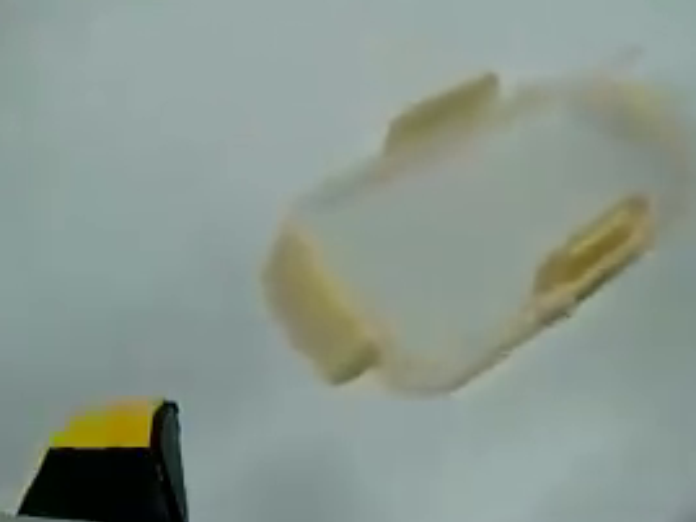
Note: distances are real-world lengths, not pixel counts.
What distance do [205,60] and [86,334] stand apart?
19.7 centimetres

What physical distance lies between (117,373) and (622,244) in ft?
0.69

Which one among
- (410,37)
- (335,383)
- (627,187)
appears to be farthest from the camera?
(410,37)

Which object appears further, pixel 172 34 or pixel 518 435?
pixel 172 34

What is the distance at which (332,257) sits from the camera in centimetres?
23.2

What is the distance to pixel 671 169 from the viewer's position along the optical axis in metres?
0.23

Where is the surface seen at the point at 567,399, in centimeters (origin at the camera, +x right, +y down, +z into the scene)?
(7.4, 5.2, 18.1)

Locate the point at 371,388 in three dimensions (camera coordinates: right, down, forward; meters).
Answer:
(0.007, 0.046, 0.196)

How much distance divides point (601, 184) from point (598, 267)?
0.195 ft

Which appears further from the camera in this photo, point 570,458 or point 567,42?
point 567,42

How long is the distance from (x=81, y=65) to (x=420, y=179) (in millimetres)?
279

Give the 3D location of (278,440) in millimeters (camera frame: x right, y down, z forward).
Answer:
(-28, 64, 189)

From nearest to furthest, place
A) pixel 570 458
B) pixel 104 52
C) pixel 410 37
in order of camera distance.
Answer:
pixel 570 458
pixel 410 37
pixel 104 52

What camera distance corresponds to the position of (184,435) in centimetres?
19.4

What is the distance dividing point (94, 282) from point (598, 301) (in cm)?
22.1

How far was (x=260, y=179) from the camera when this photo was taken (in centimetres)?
26.5

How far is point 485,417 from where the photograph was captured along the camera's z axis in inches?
7.19

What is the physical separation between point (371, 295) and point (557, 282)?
72 mm

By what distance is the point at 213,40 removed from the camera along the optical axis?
352 mm

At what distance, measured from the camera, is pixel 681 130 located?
0.25 m

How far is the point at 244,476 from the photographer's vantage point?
0.18 meters

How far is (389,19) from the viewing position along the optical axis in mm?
341

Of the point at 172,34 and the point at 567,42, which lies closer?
the point at 567,42
